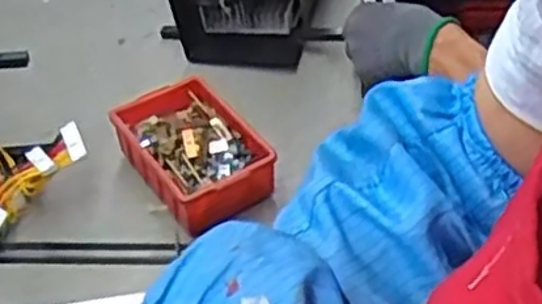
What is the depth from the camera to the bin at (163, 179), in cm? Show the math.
Opposite edges: (149, 91), (245, 211)
Real size parallel to the image plane ~ 14.2 cm
Size in pixels = sqrt((245 - 149)**2 + (211 - 91)**2) = 154 px
Focal length ~ 810 px
Distance = focal length * real size / size in pixels = 810 * 14.2 / 154 = 74.7 cm
